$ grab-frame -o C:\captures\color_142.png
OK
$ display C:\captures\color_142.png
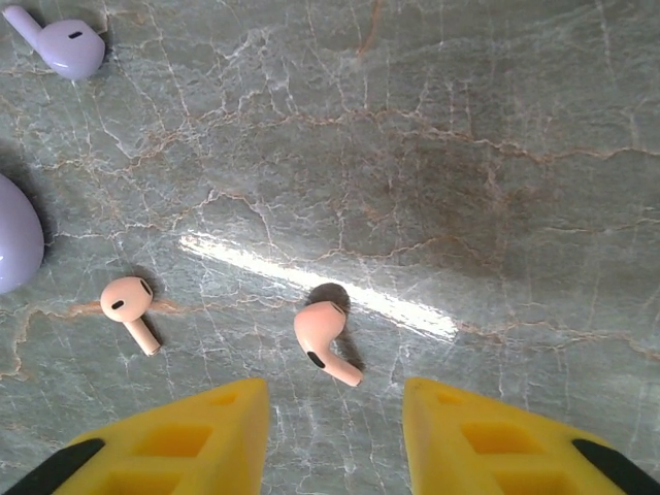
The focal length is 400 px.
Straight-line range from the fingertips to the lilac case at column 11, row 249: 5.0 in.
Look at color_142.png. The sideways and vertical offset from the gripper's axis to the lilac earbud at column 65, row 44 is 3.0 in left and 2.9 in up.
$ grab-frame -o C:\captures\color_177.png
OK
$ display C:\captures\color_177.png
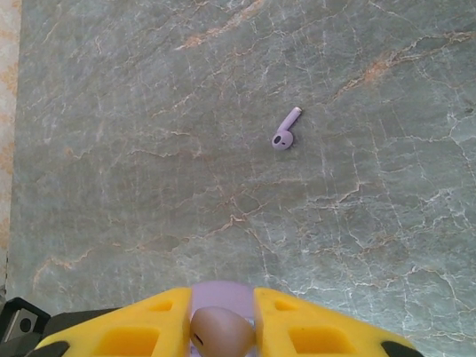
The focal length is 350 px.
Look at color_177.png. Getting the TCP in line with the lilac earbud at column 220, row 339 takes 0.0 in left and 0.3 in down.
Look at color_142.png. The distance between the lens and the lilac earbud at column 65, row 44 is 4.4 in.
